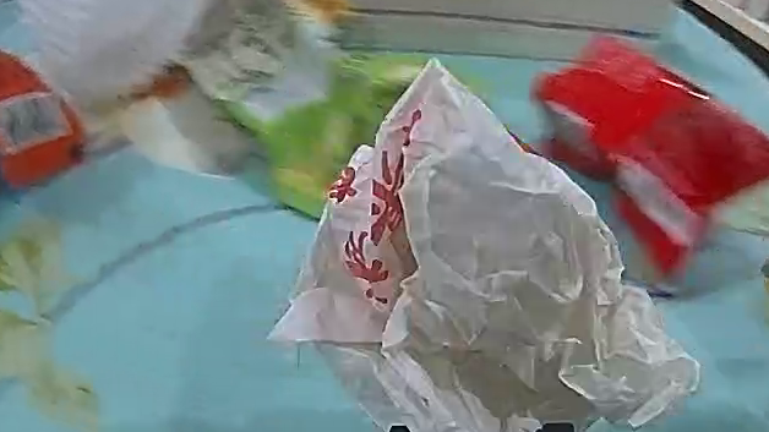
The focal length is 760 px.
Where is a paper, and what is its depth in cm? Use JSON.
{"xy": [459, 288], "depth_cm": 11.2}
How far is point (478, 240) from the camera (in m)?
0.109
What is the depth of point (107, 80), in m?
0.203
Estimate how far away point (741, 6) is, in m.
1.406
